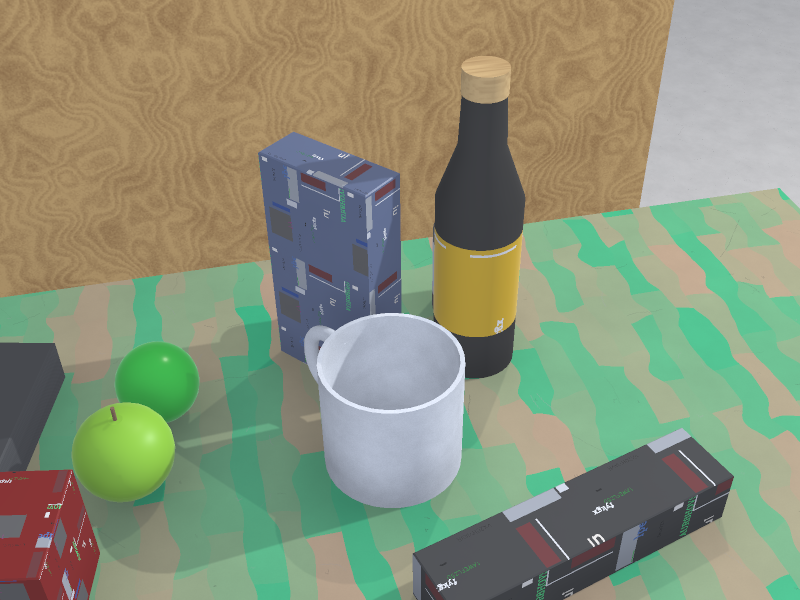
What's the depth to the ball @ 158,379 in cm? Answer in a sentence. The image puts the ball @ 158,379 at a depth of 64.4 cm.
the box @ 580,527 or the mug @ 389,379 nearer to camera
Answer in a sentence. Between the box @ 580,527 and the mug @ 389,379, the one more in the foreground is the box.
Ranking the spot at pixel 185,262 and the bottle @ 480,224 by distance from the camera, which comes out farther? Answer in a sentence. When the spot at pixel 185,262 and the bottle @ 480,224 are compared by camera distance, the farther is the spot at pixel 185,262.
